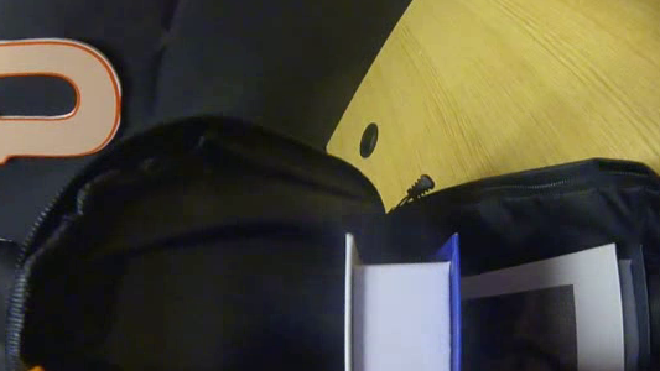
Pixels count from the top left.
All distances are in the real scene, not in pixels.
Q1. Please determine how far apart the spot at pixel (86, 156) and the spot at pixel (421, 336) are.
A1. 0.726 meters

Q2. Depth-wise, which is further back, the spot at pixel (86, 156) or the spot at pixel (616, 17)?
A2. The spot at pixel (86, 156)

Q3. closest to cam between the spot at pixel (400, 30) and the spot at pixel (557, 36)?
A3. The spot at pixel (557, 36)

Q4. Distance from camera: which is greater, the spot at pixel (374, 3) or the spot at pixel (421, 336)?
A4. The spot at pixel (374, 3)

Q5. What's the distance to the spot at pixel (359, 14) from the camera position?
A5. 0.534 meters

